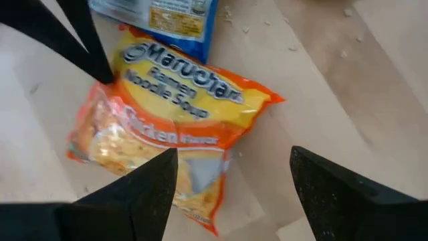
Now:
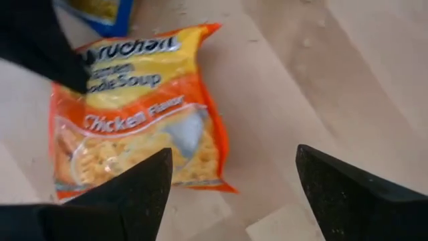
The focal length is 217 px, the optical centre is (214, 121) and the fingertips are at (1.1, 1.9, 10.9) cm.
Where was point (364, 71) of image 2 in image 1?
[400, 83]
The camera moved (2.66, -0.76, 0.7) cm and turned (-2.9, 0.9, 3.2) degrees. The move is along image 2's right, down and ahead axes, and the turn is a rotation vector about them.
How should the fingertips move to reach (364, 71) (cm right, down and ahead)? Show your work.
Match in image 1: (400, 83)
Lens distortion: small
Corrected for the turn = (400, 83) rotated by (2.9, -0.9, -3.2) degrees = (394, 62)
Parallax in x = 394 - 364 = 30 px
Pixels from centre = 394 - 214 = 180 px
Depth = (focal length * move right - pixels from centre * move ahead) / parallax = (217 * 2.66 - 180 * 0.7) / 30 = (577.22 - 126) / 30 = 451.22 / 30 = 15.0 cm
Right of the camera = (x - centre x) * depth / focal length = (364 - 214) * 15.0 / 217 = 10.4 cm
Down from the camera = (y - centre y) * depth / focal length = (71 - 121) * 15.0 / 217 = -3.5 cm
From the fingertips = (right, down, depth) - fingertips = (10.4, -3.5, 15.0) - (1.1, 1.9, 10.9) = (9.3, -5.4, 4.1) cm
Between the fingers? no
